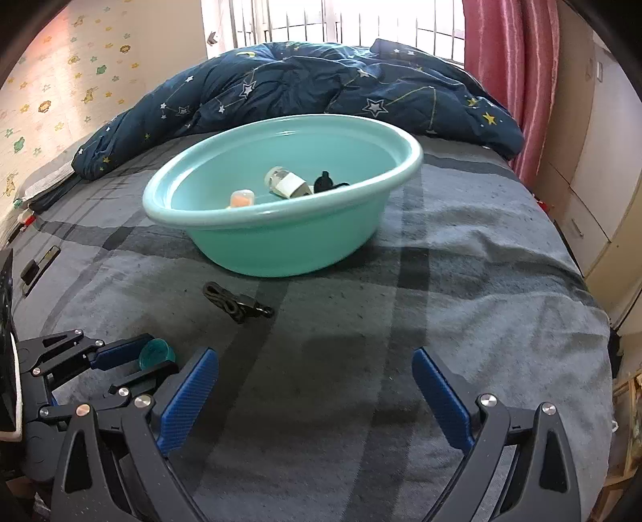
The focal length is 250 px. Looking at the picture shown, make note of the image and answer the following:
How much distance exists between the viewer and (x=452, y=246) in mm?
220

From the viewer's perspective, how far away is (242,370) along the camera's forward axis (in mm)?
159

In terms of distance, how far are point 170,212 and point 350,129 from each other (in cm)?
24.5

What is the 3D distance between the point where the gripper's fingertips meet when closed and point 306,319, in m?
0.06

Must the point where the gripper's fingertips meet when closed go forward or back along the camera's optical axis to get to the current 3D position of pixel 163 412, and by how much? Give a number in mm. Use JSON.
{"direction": "back", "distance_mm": 69}

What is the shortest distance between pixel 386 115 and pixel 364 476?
611 mm

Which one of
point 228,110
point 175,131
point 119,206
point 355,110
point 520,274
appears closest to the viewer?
point 520,274

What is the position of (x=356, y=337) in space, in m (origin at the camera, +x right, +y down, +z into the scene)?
(0.029, 0.042, 0.171)

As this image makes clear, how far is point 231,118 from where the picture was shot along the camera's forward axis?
1.834 ft

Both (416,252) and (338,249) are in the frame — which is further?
(416,252)

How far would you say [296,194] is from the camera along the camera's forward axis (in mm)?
270

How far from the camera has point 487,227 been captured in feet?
0.79

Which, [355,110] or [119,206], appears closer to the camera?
[119,206]

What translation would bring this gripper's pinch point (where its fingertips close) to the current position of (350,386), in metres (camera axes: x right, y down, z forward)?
(0.021, 0.033, 0.018)

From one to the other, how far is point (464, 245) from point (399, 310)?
0.363ft

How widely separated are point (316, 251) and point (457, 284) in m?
0.13

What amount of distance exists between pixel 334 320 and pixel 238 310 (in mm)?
73

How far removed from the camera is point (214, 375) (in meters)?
0.10

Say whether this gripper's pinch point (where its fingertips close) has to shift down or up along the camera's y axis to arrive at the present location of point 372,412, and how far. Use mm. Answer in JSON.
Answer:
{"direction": "down", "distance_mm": 46}

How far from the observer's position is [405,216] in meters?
0.26

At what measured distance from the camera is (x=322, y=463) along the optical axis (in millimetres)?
114

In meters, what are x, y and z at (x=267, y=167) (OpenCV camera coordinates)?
(-0.070, -0.156, 0.317)

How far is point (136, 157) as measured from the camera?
646 millimetres

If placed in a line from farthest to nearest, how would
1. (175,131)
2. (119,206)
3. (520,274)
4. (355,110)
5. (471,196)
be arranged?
(175,131)
(355,110)
(119,206)
(471,196)
(520,274)

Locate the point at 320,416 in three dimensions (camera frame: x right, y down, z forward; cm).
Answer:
(0.2, 8.5, 13.6)

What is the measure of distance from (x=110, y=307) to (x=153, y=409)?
225mm

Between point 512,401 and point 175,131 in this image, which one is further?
point 175,131
